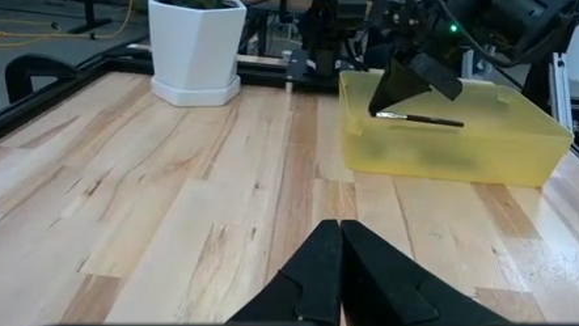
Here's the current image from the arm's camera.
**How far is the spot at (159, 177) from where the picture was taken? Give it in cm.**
44.3

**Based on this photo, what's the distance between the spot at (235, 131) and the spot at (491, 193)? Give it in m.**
0.320

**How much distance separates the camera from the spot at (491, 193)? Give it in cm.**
46.5

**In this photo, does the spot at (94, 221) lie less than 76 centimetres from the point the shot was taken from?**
Yes.

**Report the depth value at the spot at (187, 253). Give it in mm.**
345

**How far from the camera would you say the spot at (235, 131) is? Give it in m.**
0.559

